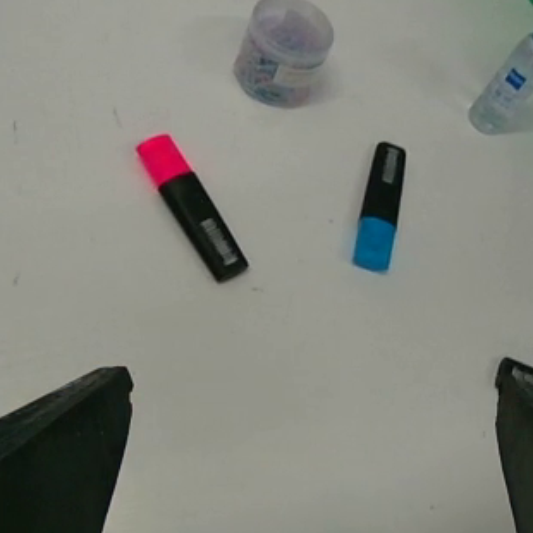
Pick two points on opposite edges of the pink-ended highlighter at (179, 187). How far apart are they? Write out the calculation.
Actual size ≈ 10.4 cm
Edges: (151, 139), (232, 275)
Size in pixels = √((232 − 151)² + (275 − 139)²) = 158 px
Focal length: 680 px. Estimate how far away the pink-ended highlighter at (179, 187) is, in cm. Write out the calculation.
Depth = focal length × actual size ÷ size in pixels = 680 × 10.4 ÷ 158 = 44.8 cm
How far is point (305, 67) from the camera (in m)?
0.463
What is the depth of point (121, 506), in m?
0.362
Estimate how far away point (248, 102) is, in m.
0.489
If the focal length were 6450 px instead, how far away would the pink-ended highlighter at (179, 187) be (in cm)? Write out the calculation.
Depth = focal length × actual size ÷ size in pixels = 6450 × 10.4 ÷ 158 = 424.6 cm
